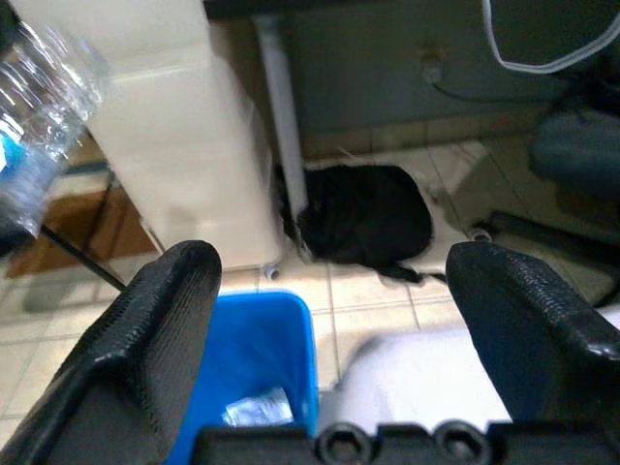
Out of the point at (469, 260) and the point at (431, 394), which is closer in?

The point at (469, 260) is the nearer one.

Out of the point at (32, 309) and the point at (581, 310), which is closer in?

The point at (581, 310) is the nearer one.

Out of the point at (188, 126) and the point at (532, 351), which is closer in?

The point at (532, 351) is the nearer one.

the depth at the point at (482, 258)? A rough figure will do.

87 millimetres.

need distance the point at (532, 351) to the point at (469, 260)
A rough figure will do.

They're about 28 millimetres apart.

